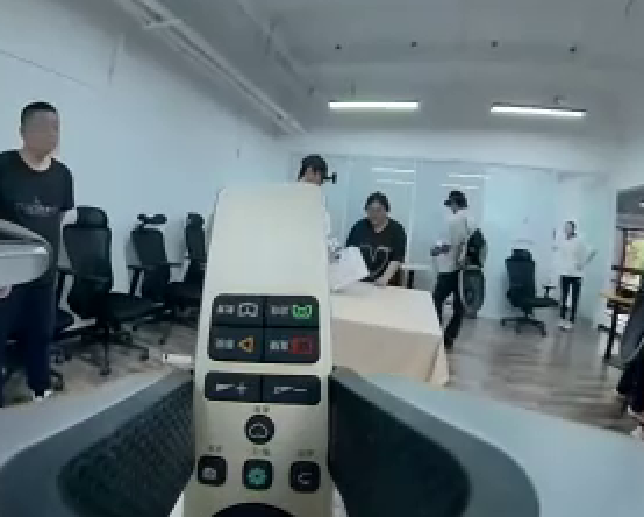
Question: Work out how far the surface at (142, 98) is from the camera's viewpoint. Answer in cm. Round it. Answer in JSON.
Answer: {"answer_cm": 293}

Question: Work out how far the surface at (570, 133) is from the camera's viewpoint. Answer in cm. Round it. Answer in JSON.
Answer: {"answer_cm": 487}

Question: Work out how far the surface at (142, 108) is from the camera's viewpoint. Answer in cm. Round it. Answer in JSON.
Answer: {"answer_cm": 295}

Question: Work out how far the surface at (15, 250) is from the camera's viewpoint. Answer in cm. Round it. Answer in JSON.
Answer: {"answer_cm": 19}

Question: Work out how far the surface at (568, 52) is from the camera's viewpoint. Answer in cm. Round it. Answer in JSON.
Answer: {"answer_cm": 377}

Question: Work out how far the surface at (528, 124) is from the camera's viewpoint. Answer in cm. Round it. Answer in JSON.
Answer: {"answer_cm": 504}

